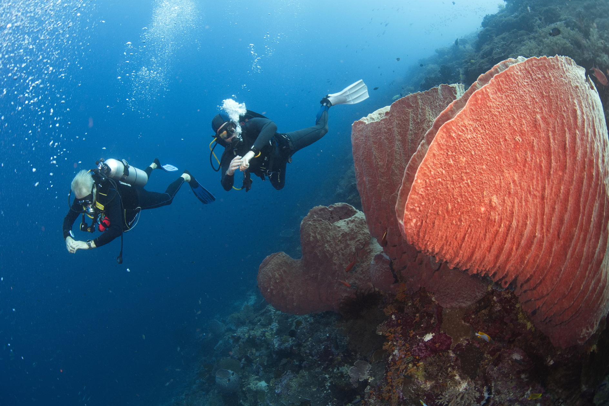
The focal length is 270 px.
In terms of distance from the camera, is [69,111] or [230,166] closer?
[230,166]

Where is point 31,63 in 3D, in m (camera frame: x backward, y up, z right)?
(-41.13, 21.65, -42.44)

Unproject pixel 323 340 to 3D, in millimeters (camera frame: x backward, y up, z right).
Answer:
(-4742, -2437, 326)

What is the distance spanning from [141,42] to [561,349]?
59911 mm

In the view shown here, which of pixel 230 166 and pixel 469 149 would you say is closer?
pixel 469 149

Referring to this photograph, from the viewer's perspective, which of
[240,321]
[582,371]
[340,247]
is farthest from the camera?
[240,321]

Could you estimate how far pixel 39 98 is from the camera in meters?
46.9

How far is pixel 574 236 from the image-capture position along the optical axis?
1.60 meters

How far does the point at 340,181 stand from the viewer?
47.6ft

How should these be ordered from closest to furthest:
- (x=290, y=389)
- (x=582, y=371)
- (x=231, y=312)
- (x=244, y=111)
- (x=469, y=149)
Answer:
(x=469, y=149) → (x=582, y=371) → (x=290, y=389) → (x=244, y=111) → (x=231, y=312)

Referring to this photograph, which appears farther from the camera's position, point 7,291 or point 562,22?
point 7,291

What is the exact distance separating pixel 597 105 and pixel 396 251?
1.65 m

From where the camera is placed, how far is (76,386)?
24.2 meters

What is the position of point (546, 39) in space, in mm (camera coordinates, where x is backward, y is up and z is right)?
(-5756, 3496, 5164)

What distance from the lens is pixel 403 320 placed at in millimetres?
2534

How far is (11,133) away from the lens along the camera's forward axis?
37848 millimetres

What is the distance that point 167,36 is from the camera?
4990 centimetres

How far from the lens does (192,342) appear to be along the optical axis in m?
15.3

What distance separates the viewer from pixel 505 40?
796 cm

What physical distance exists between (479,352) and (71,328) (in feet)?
150

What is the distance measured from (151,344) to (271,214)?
19.7 m

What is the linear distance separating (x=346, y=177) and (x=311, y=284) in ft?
33.1

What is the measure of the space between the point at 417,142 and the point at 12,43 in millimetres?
49222
